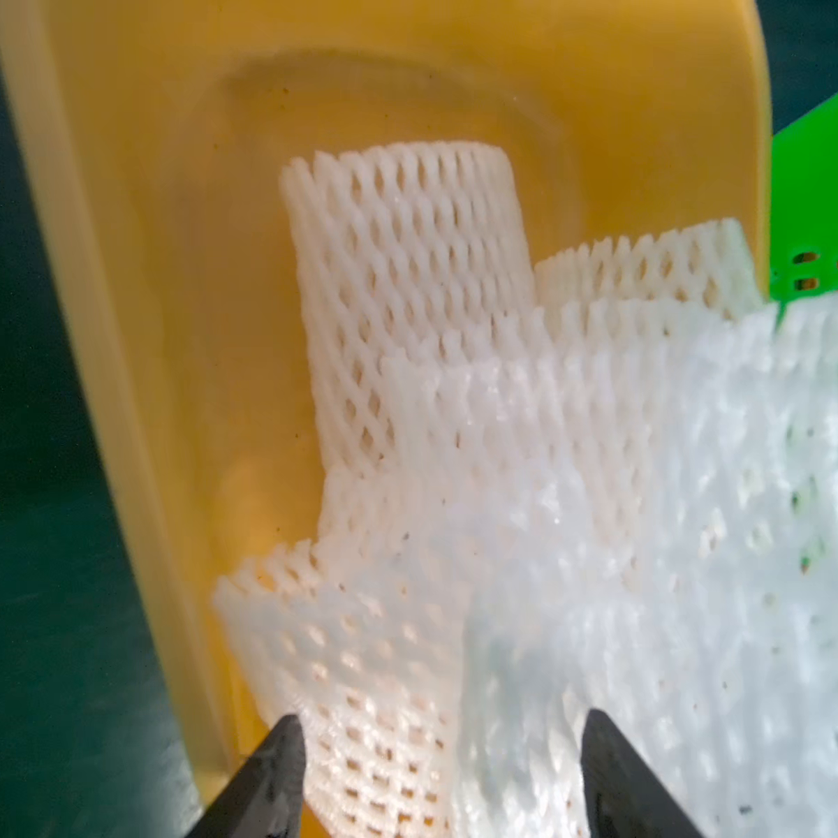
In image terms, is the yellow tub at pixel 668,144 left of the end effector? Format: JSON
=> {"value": false}
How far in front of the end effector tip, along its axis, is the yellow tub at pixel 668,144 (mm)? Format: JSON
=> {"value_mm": 87}
